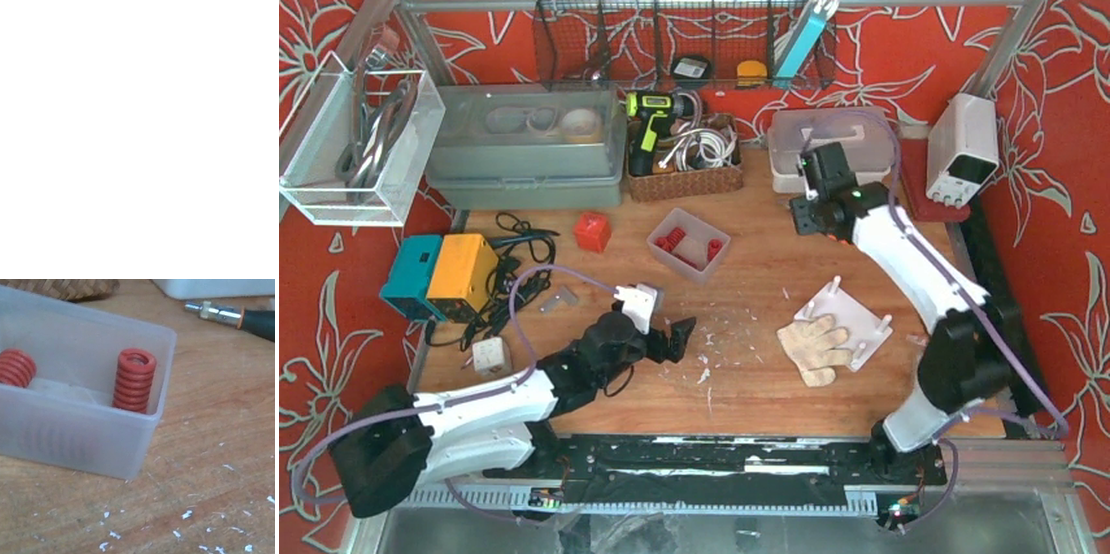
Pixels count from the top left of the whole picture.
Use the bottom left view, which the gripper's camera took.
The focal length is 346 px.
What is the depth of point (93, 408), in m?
0.194
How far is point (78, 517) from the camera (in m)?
0.228
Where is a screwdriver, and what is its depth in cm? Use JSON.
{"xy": [265, 323], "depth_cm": 41.2}
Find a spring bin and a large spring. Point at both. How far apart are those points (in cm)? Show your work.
Spring bin: pixel (41, 421), depth ≈ 20.7 cm
Large spring: pixel (135, 380), depth ≈ 26.1 cm
Difference across the image ≈ 6.2 cm
Depth difference = 26.1 - 20.7 = 5.4 cm
Distance = √(difference across the image² + depth difference²) = √(6.2² + 5.4²) = 8.2 cm
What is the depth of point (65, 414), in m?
0.201
